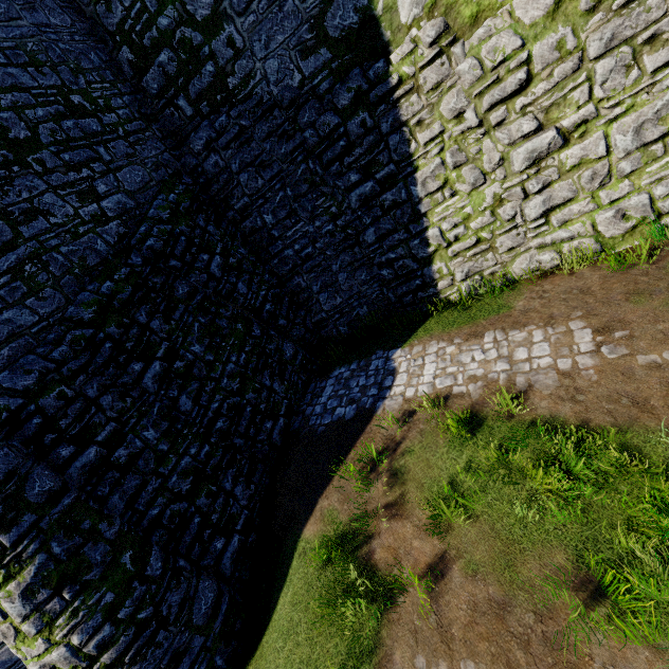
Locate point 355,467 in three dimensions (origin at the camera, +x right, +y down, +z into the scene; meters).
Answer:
(0.39, 2.50, 6.35)

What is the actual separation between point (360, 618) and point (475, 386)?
161 inches

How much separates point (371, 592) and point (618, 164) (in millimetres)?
8724

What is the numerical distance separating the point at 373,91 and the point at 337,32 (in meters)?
1.34

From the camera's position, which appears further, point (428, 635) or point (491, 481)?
point (491, 481)

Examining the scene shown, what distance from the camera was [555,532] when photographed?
4301mm

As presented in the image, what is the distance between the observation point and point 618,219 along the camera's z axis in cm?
681

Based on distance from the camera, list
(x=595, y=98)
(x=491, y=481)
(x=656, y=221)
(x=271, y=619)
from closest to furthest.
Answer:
(x=491, y=481)
(x=271, y=619)
(x=595, y=98)
(x=656, y=221)

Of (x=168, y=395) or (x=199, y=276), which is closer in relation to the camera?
(x=168, y=395)

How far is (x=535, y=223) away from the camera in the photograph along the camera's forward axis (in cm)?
743

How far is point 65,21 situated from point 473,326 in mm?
11627

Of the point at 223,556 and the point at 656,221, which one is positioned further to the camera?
the point at 656,221

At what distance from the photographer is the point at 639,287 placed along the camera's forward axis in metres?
5.98

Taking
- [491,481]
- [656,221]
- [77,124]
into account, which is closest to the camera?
[491,481]

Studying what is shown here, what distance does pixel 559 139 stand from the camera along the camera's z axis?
6.63 metres

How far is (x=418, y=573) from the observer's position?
4.81m

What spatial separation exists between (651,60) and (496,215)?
3.23m

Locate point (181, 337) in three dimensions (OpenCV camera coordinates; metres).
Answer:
(-3.33, 0.06, 7.38)

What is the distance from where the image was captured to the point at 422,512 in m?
5.35

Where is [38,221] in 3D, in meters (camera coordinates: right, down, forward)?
(-5.49, -2.09, 6.31)

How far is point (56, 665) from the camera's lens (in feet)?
14.5

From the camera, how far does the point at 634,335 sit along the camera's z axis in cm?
539

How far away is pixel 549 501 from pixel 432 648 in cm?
236
